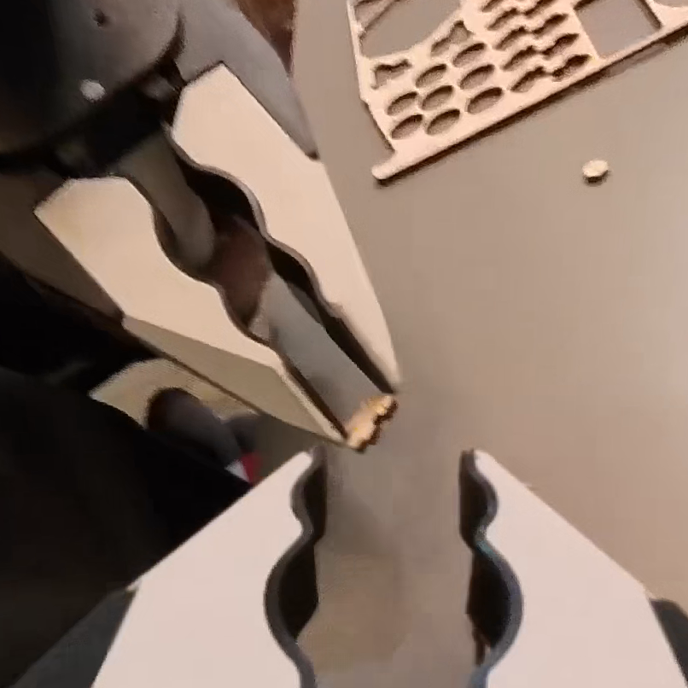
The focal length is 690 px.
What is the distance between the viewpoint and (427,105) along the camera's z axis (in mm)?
362

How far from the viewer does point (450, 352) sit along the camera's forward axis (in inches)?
9.86

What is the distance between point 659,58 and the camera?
29.9cm

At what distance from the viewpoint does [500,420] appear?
0.722 feet

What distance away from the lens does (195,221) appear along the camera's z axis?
9.57 inches

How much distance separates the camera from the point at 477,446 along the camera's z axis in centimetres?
21.8

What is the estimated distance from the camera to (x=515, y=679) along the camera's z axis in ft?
0.235

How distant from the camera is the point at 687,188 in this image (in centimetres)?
24.7

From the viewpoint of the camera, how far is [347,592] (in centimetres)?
20.4
